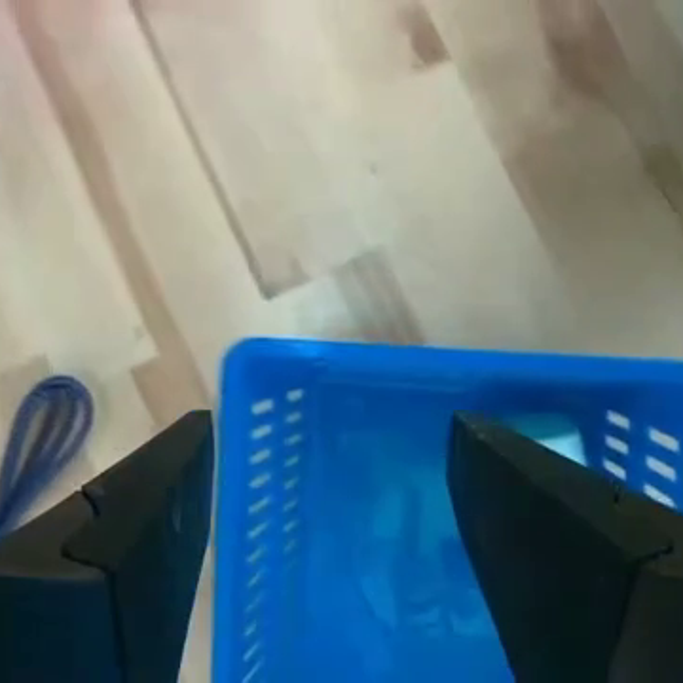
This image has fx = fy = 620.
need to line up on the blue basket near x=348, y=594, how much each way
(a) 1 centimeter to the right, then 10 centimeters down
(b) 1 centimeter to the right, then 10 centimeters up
(a) 1 centimeter to the right, then 10 centimeters down
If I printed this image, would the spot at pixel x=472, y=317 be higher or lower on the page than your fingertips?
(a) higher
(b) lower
(a) higher
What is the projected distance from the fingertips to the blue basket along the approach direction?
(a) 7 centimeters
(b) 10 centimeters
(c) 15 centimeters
(a) 7 centimeters
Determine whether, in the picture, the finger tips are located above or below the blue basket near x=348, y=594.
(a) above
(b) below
(a) above
